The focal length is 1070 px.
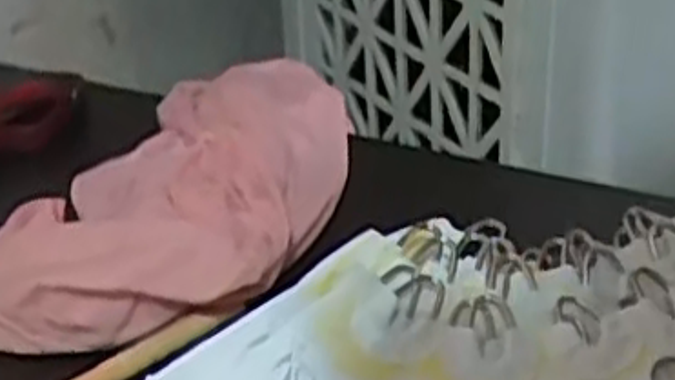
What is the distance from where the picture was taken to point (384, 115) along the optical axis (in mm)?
755

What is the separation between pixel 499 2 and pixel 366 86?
0.582ft

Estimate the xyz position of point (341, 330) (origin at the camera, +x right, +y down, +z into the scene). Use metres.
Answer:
(0.001, 0.049, 0.378)

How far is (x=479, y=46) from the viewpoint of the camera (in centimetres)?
62.3

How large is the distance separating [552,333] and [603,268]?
0.117 ft

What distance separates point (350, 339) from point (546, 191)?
0.539 feet

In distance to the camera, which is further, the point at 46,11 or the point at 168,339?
the point at 46,11

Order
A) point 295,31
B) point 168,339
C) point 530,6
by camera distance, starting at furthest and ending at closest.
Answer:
point 295,31
point 530,6
point 168,339

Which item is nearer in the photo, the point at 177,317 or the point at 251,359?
the point at 251,359

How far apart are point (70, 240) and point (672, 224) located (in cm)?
22.7

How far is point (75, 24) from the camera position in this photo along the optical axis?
0.768 metres

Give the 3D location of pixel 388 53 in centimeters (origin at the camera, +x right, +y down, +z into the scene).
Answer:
(3.4, -9.1, 71.8)

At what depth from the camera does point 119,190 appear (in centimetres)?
47.9

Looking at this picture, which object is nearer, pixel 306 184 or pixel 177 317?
pixel 177 317

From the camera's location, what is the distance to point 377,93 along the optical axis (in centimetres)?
74.6

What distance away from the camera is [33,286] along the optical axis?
0.395 metres

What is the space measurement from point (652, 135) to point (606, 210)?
1.006 ft

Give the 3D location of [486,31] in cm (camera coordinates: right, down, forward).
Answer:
(8.5, -9.1, 61.4)

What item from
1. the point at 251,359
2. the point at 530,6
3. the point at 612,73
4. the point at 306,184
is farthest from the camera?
the point at 612,73

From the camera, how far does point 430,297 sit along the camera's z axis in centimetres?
39.2

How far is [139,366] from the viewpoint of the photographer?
0.392 m

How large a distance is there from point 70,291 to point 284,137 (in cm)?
12.6

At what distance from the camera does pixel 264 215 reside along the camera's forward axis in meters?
0.427
